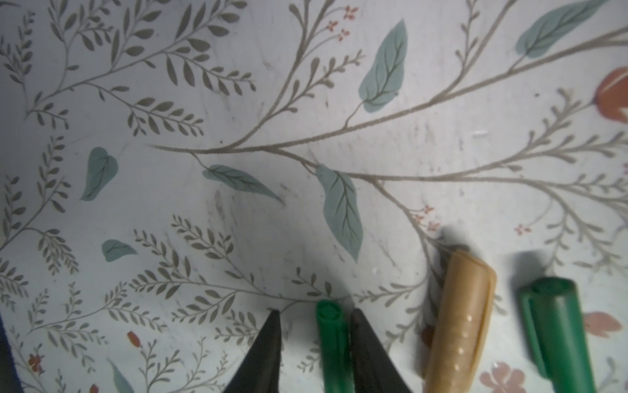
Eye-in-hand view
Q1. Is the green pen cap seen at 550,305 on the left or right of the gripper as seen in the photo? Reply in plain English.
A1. Horizontally, the green pen cap seen at 550,305 is offset from the gripper to the right.

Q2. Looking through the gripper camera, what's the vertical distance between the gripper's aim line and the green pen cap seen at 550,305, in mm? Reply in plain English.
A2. Viewed through the wrist-mounted camera, the green pen cap seen at 550,305 is displaced vertically from the gripper's boresight by 24mm up.

